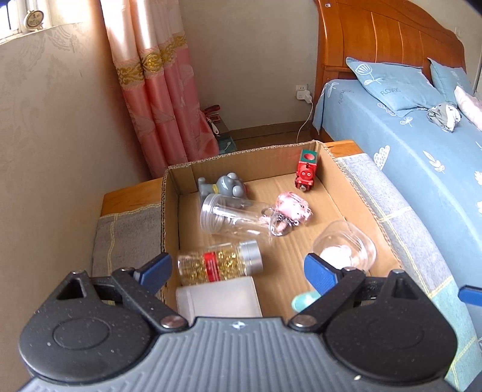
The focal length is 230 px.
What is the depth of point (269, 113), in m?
1.361
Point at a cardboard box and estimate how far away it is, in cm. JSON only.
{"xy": [268, 169], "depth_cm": 37.1}
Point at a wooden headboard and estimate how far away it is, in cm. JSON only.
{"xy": [367, 30], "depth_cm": 83.5}
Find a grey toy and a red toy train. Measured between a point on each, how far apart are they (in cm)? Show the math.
Grey toy: at (228, 185), depth ≈ 31.9 cm
Red toy train: at (308, 158), depth ≈ 33.6 cm
Difference across the image ≈ 13.2 cm
Depth difference = 33.6 - 31.9 = 1.7 cm
Straight-line distance = √(difference across the image² + depth difference²) = √(13.2² + 1.7²) = 13.3 cm
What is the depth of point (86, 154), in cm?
34.8
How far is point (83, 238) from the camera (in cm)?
30.0
